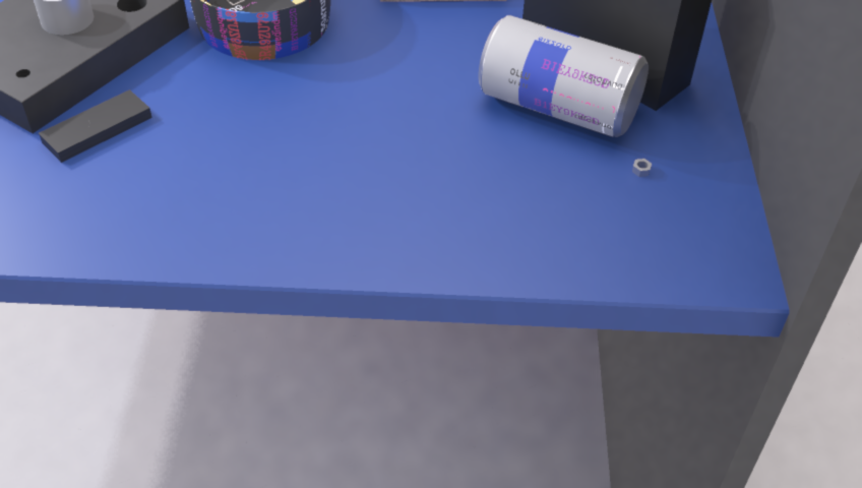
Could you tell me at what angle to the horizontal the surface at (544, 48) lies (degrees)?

22°

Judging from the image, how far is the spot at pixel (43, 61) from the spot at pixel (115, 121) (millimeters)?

82 mm

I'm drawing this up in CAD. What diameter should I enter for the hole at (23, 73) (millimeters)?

11 mm

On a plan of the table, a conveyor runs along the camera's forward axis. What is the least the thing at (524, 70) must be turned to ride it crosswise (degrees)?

27°

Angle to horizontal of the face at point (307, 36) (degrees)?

83°

